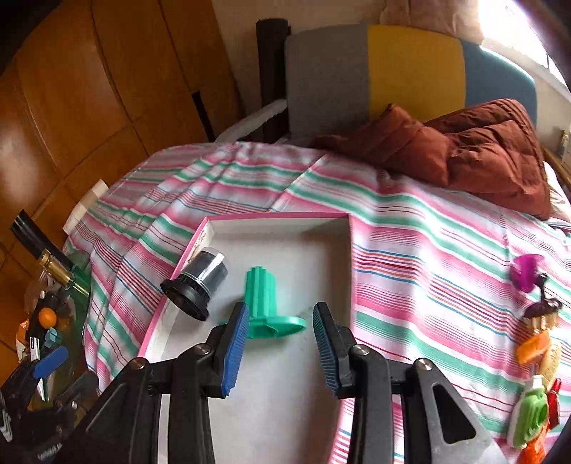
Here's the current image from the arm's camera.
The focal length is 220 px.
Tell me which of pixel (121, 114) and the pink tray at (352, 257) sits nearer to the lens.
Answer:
The pink tray at (352, 257).
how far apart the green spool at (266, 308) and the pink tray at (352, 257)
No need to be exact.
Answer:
9 cm.
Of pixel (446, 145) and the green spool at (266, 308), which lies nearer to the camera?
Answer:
The green spool at (266, 308).
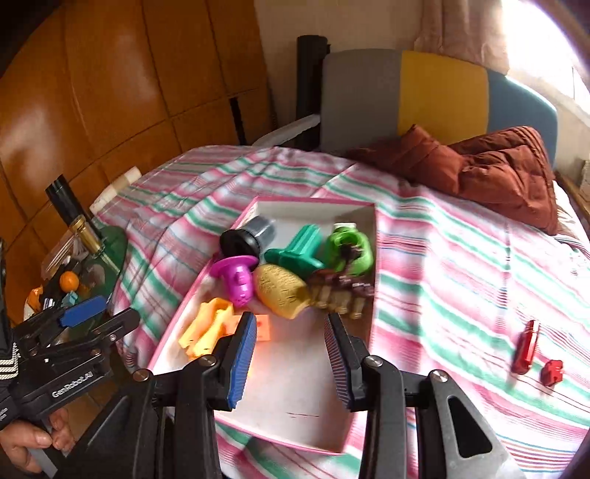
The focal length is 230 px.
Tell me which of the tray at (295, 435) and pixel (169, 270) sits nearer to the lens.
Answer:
The tray at (295, 435).
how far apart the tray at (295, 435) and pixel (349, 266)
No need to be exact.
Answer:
16 cm.
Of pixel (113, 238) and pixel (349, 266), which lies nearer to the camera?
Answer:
Pixel (349, 266).
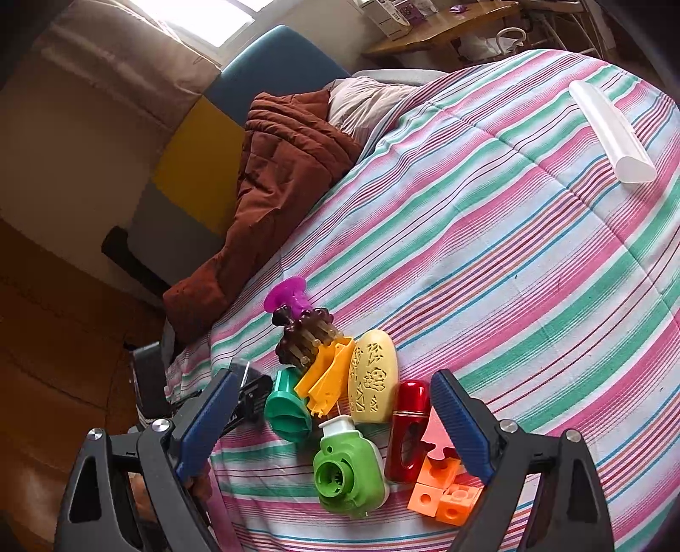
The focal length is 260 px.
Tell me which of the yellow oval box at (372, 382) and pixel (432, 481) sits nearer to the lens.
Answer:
Pixel (432, 481).
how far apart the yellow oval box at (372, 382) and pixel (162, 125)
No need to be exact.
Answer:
115 cm.
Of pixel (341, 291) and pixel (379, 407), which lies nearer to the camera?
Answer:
Pixel (379, 407).
